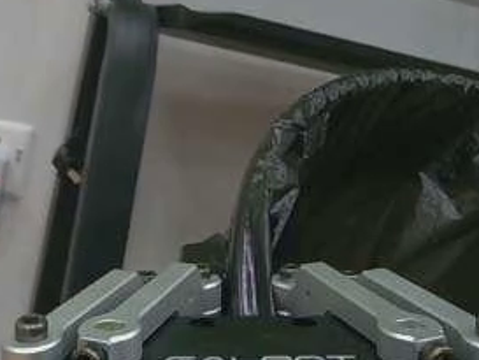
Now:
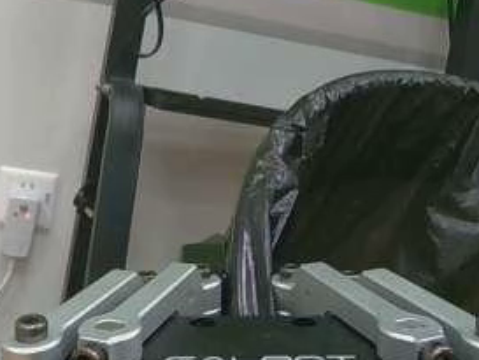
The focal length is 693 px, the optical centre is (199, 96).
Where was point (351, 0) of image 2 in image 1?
out of view
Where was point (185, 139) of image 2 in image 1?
[198, 88]
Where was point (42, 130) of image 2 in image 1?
[15, 68]
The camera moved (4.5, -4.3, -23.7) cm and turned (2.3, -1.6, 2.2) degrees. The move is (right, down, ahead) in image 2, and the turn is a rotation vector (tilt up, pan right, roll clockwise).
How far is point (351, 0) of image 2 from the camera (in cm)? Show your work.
Same point in image 1: out of view, so can't triangulate
Depth: about 111.7 cm
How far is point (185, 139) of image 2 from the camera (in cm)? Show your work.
Same point in image 1: (198, 88)
Lens distortion: small
Without the rotation = (198, 88) rotated by (-2.3, 1.6, -2.2) degrees = (218, 115)
Shift in x = 218 - 185 = 33 px
Pixels from centre = 218 - 199 = 19 px
Depth = (focal length * move right - pixels from centre * move ahead) / shift = (693 * 4.5 - 19 * (-23.7)) / 33 = (3118.5 - (-450.3)) / 33 = 3568.8 / 33 = 108.1 cm
